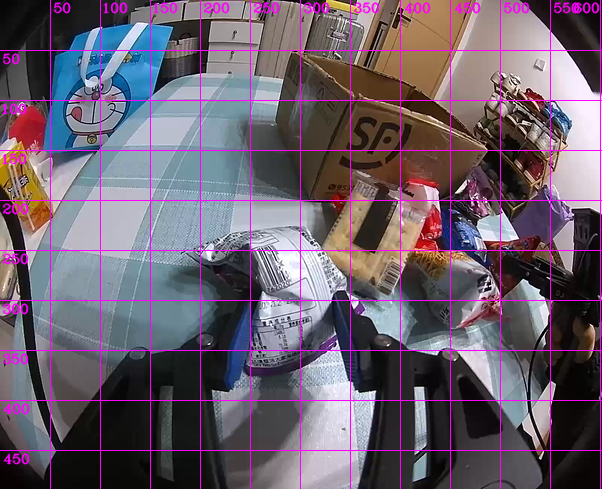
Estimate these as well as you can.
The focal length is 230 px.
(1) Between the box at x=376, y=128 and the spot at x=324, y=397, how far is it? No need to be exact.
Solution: 22cm
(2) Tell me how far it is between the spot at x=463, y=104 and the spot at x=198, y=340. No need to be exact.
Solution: 311cm
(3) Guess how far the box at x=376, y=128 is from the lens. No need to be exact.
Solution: 18cm
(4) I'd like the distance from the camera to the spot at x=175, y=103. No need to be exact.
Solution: 35cm
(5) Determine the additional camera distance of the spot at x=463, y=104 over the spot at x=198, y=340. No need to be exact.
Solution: 175cm
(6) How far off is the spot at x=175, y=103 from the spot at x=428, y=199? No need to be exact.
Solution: 46cm
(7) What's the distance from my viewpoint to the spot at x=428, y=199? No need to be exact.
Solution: 22cm
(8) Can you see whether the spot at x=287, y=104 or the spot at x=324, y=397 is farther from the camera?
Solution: the spot at x=287, y=104
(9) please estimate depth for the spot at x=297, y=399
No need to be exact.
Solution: 14cm
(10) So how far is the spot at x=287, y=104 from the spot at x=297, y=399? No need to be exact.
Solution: 34cm
